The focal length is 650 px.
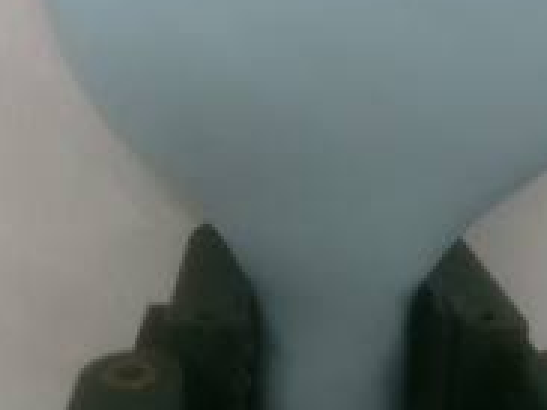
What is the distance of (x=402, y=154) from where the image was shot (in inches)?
2.94

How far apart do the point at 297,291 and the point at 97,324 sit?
0.162ft

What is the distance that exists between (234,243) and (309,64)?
0.03 meters

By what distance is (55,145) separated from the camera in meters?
0.11

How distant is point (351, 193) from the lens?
7.6cm

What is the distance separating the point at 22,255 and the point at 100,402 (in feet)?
0.19

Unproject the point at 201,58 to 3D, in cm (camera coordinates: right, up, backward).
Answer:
(-0.8, 1.6, -7.1)

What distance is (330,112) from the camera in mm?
72

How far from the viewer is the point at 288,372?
0.08 metres

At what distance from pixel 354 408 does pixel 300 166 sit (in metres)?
0.03

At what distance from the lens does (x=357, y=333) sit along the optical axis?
8.2 centimetres

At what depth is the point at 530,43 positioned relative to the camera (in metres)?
0.07

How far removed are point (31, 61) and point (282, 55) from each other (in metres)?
0.06

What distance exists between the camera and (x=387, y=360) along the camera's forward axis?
0.08m

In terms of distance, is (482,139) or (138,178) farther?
(138,178)

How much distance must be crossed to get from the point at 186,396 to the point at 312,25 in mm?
43

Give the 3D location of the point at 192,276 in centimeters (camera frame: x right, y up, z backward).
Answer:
(-1.0, -0.9, -8.0)

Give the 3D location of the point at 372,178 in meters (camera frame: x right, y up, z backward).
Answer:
(0.011, 0.003, -0.075)

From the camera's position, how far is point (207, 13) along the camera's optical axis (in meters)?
0.07

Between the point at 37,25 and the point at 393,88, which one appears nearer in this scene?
the point at 393,88
